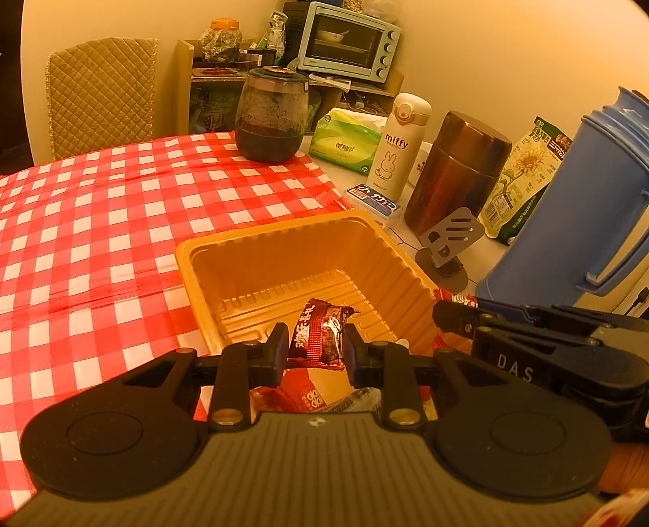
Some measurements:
Question: Is the red-checked tablecloth seen at (101,211) more remote from the camera than the yellow tray seen at (259,239)? True or false?
Answer: true

Question: What's the depth to the spot at pixel (523,433) in centimeters? No need to be exact. Write numbers in words.
Answer: four centimetres

Question: From this vantage point, how far off is the spot at pixel (372,52) in centimeters? No need to be exact. Write numbers in words.
Answer: one hundred eight centimetres

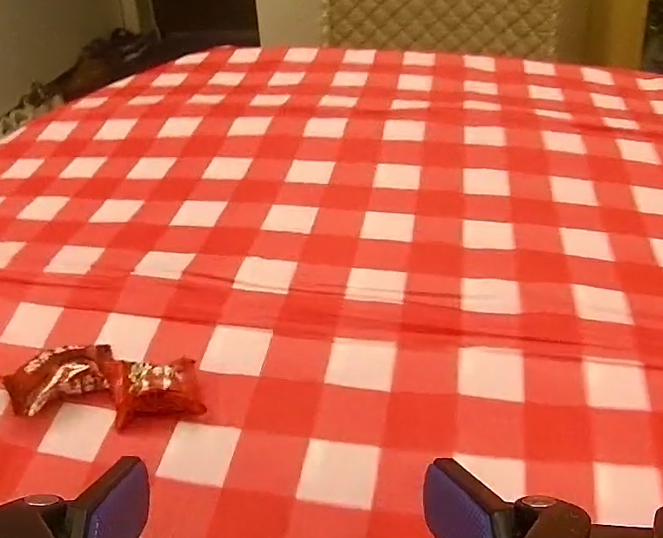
Question: Is the spot at pixel (210,511) more remote from the camera than the spot at pixel (334,113)? True or false?
Answer: false

Question: What's the depth to the spot at pixel (416,336) in centimeters? No need to be exact. Write numbers in words.
Answer: twenty-nine centimetres

Question: From this vantage point, how far off is the spot at pixel (110,414) in centimeters? No need to be exact. Write numbers in words.
Answer: twenty-six centimetres

